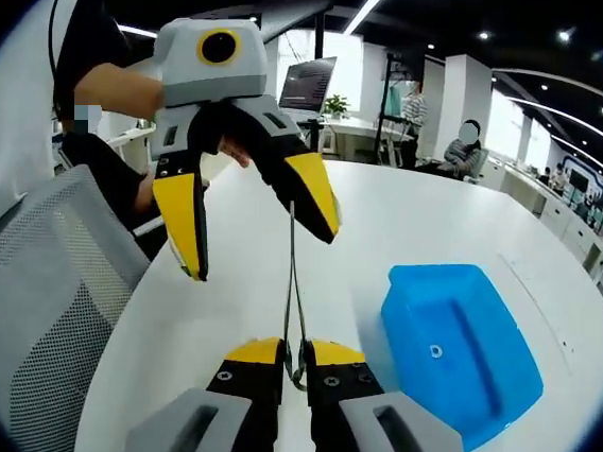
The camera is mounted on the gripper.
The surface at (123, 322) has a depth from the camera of 15.7 cm.
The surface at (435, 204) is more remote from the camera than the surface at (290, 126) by 32.3 cm.
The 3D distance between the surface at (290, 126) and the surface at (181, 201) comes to 8.6 cm.
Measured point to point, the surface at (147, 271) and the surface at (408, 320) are 28.2 cm apart.
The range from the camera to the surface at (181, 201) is 8.4 cm.
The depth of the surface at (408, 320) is 14.5 cm.
